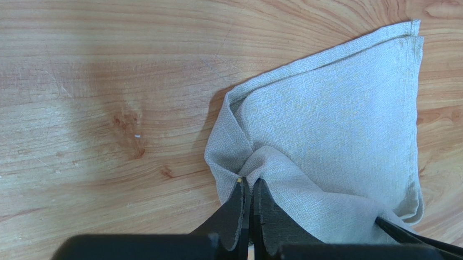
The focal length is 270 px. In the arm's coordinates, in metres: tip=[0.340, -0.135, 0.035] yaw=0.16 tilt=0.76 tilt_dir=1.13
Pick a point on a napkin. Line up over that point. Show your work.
Napkin: at (333, 124)
Going straight down, the gripper lands at: (237, 174)
Offset right in the image ≈ 0.080 m
Offset up in the image ≈ 0.025 m
Image right, in the arm's axes = (cos(yaw), sin(yaw)) = (cos(0.16), sin(0.16)) = (0.987, 0.159)
Image up, in the arm's axes = (-sin(yaw), cos(yaw)) = (-0.159, 0.987)
Move = offset right × image right + offset up × image up = 0.080 × (0.987, 0.159) + 0.025 × (-0.159, 0.987) = (0.075, 0.037) m
Goal = tip + move = (0.340, -0.135) + (0.075, 0.037) = (0.415, -0.098) m
Length of the move = √(0.075² + 0.037²) = 0.084 m
Lined up to begin with (within 0.02 m)? 0.084 ≥ 0.02, so no
